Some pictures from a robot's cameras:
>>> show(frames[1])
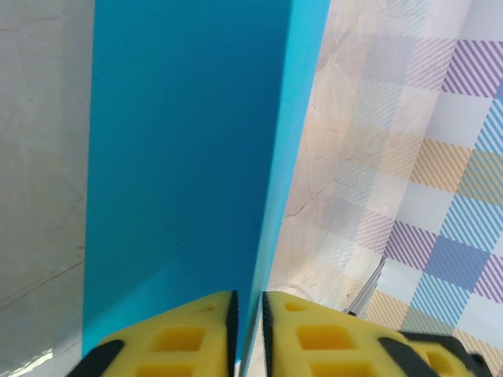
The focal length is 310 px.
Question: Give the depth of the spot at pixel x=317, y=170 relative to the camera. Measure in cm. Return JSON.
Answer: {"result_cm": 18.5}

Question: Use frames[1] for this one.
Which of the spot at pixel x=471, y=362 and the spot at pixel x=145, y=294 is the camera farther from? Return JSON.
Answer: {"result": "spot at pixel x=471, y=362"}

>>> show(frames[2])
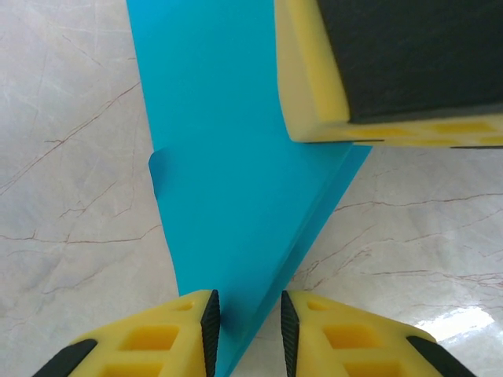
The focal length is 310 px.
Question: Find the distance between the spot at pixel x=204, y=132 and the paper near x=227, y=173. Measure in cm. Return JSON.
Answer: {"result_cm": 1.7}

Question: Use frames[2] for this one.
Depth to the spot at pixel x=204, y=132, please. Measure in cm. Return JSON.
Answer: {"result_cm": 10.6}

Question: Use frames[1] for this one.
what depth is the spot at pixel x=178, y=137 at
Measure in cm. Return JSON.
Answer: {"result_cm": 8.0}

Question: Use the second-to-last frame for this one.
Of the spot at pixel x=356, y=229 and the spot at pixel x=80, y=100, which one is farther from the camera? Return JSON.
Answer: {"result": "spot at pixel x=356, y=229"}

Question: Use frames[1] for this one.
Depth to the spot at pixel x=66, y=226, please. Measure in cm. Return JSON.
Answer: {"result_cm": 7.2}

